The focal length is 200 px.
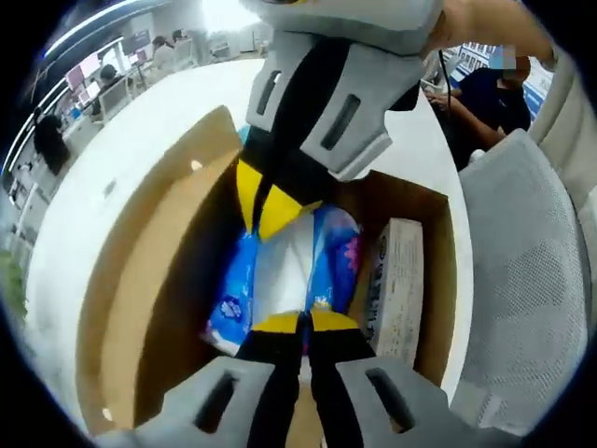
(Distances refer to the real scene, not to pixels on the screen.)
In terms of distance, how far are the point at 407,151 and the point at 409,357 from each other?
0.28 metres

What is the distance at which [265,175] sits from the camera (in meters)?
0.10

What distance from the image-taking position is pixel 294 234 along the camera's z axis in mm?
141

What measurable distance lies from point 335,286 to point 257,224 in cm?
6.8

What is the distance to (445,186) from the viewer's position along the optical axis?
234 mm

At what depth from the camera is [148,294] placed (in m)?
0.08

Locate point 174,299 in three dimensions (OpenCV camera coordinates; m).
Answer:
(-0.075, 0.044, 0.089)

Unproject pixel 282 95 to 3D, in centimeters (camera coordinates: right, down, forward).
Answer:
(-1.1, -6.1, 8.1)

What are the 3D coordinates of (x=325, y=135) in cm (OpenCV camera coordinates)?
(0.8, -3.7, 7.9)

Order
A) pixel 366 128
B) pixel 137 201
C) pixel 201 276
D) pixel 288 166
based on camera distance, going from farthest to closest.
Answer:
pixel 137 201
pixel 201 276
pixel 288 166
pixel 366 128

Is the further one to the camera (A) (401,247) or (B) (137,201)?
(B) (137,201)

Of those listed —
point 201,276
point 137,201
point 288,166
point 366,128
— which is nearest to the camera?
point 366,128

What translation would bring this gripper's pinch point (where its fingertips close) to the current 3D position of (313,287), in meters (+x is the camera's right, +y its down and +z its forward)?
(0.008, -0.008, 0.001)

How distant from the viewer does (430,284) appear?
10.8 centimetres

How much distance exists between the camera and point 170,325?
0.08 meters

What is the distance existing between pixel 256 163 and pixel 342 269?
94 millimetres

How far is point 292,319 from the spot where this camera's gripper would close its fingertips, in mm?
31

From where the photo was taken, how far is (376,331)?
0.10 metres

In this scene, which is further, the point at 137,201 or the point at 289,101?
the point at 137,201

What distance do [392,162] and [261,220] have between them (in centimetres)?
21.7

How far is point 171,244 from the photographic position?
0.10 metres

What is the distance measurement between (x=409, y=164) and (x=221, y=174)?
9.89 inches

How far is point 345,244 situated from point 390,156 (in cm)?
18.3

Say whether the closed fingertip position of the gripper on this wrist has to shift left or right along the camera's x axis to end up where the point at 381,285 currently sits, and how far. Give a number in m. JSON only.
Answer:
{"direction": "right", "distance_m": 0.052}

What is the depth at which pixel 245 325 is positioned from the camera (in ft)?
0.34

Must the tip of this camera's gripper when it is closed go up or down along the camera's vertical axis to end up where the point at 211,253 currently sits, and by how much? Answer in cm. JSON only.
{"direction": "up", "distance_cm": 3.0}
